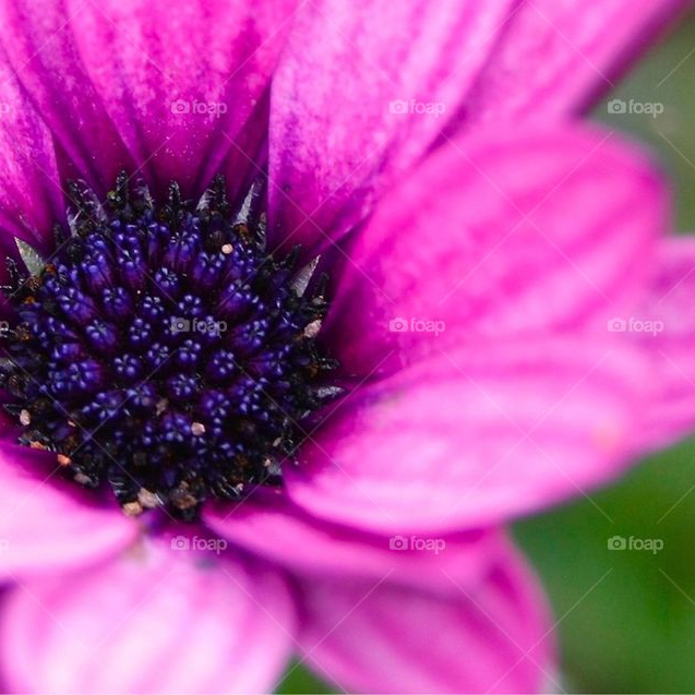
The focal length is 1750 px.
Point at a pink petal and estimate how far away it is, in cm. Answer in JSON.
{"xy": [475, 434], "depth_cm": 6.2}
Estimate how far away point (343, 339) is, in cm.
7.6
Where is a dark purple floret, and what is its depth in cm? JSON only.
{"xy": [164, 351], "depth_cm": 8.0}
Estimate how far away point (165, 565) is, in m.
0.07
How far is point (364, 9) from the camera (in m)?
0.07
